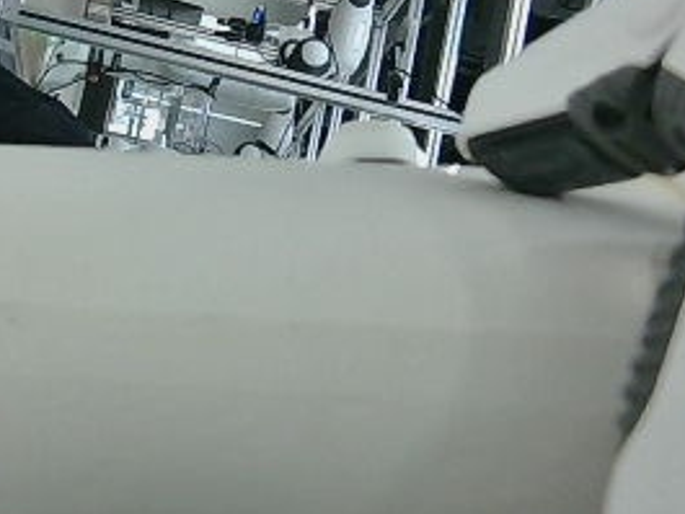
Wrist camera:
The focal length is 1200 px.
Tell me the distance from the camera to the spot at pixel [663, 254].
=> About 0.117 m from the camera.
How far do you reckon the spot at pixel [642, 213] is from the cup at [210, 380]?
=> It's about 0.046 m.
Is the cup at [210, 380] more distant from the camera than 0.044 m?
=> Yes
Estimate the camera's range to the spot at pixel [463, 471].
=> Roughly 0.109 m from the viewpoint.
